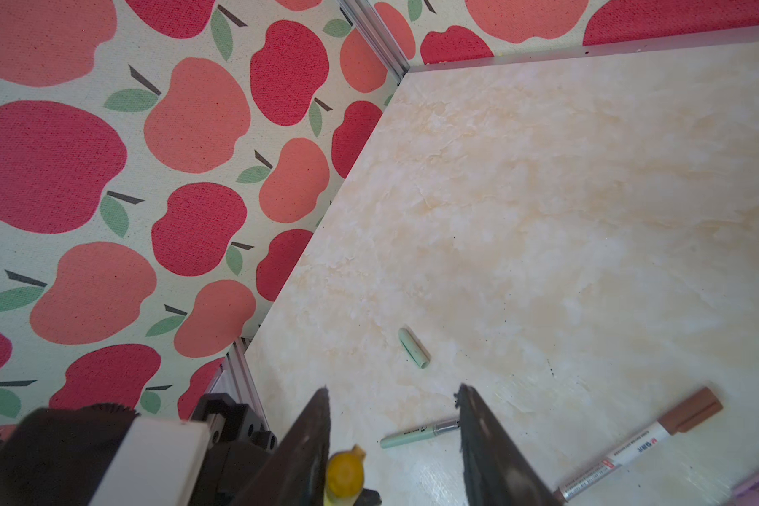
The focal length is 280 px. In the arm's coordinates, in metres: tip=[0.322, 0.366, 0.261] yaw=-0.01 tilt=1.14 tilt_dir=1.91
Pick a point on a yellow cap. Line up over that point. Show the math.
Yellow cap: at (346, 473)
Going straight down, the gripper lands at: (550, 418)
Offset right in the picture ≈ -0.010 m
Offset up in the picture ≈ -0.018 m
Picture right, in the arm's axes = (cos(yaw), sin(yaw)) = (cos(-0.01), sin(-0.01)) = (1.000, -0.010)
Picture up, in the arm's axes = (-sin(yaw), cos(yaw)) = (0.010, 1.000)
Move = offset right * picture right + offset up * picture up = -0.010 * (1.000, -0.010) + (-0.018) * (0.010, 1.000) = (-0.010, -0.018) m
New position = tip + move = (0.322, 0.366) + (-0.010, -0.018) = (0.312, 0.348) m
Distance to move = sqrt((-0.010)^2 + (-0.018)^2) = 0.021 m
Lined up already (within 0.02 m)? 0.021 >= 0.02, so no
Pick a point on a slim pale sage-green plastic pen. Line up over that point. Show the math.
Slim pale sage-green plastic pen: at (422, 433)
Going straight down, the gripper lands at: (550, 418)
Offset right in the picture ≈ -0.139 m
Offset up in the picture ≈ -0.011 m
Picture right, in the arm's axes = (cos(yaw), sin(yaw)) = (cos(-0.01), sin(-0.01)) = (1.000, -0.010)
Picture up, in the arm's axes = (-sin(yaw), cos(yaw)) = (0.010, 1.000)
Move = offset right * picture right + offset up * picture up = -0.139 * (1.000, -0.010) + (-0.011) * (0.010, 1.000) = (-0.139, -0.010) m
New position = tip + move = (0.322, 0.366) + (-0.139, -0.010) = (0.183, 0.356) m
Distance to move = sqrt((-0.139)^2 + (-0.010)^2) = 0.139 m
Lined up already (within 0.02 m)? 0.139 >= 0.02, so no
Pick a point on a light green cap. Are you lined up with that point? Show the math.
Light green cap: at (419, 357)
Going straight down, the gripper lands at: (550, 418)
Offset right in the picture ≈ -0.132 m
Offset up in the picture ≈ 0.065 m
Picture right, in the arm's axes = (cos(yaw), sin(yaw)) = (cos(-0.01), sin(-0.01)) = (1.000, -0.010)
Picture up, in the arm's axes = (-sin(yaw), cos(yaw)) = (0.010, 1.000)
Move = offset right * picture right + offset up * picture up = -0.132 * (1.000, -0.010) + 0.065 * (0.010, 1.000) = (-0.131, 0.066) m
New position = tip + move = (0.322, 0.366) + (-0.131, 0.066) = (0.191, 0.432) m
Distance to move = sqrt((-0.131)^2 + 0.066^2) = 0.147 m
Lined up (within 0.02 m)? 0.147 >= 0.02, so no
